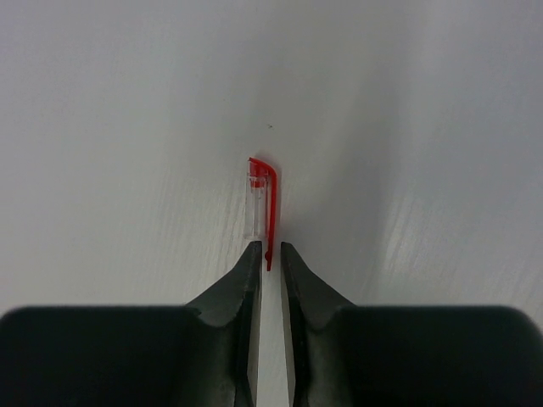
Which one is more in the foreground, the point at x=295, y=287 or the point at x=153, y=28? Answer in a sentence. That's the point at x=295, y=287.
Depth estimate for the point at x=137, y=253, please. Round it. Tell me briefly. Depth: 17 centimetres.
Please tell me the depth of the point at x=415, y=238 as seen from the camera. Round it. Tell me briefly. Somewhere near 14 centimetres.
